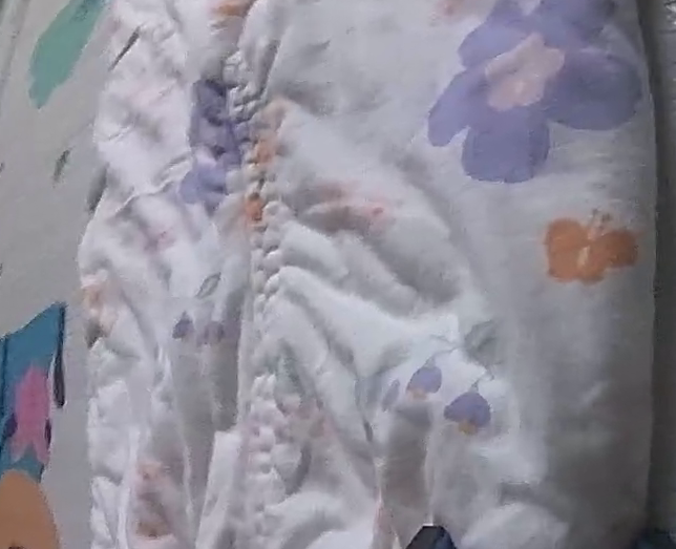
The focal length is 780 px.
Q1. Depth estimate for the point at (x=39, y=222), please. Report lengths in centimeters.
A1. 50.1 centimeters

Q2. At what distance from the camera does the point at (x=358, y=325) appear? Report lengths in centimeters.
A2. 19.3 centimeters

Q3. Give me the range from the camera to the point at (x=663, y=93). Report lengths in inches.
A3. 6.4 inches

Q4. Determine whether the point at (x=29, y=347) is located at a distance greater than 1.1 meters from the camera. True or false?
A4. false

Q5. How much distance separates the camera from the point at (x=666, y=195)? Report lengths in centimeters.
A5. 15.6 centimeters

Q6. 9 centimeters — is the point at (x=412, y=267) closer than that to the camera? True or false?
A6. false

